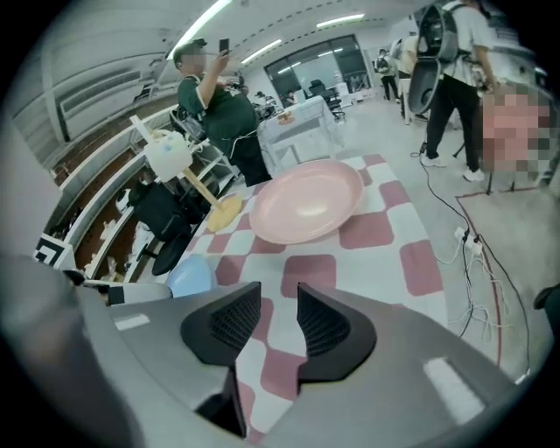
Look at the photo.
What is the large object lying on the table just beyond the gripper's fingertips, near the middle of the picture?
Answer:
It is a pink plate.
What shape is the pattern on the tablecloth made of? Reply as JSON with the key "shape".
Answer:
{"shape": "square"}
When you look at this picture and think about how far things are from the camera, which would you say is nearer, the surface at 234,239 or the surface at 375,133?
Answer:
The surface at 234,239.
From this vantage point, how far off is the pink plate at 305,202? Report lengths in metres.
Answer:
0.295 m.
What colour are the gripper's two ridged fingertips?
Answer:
Black
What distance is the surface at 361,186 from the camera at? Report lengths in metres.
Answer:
0.208 m.
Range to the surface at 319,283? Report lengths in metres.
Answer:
0.173 m.
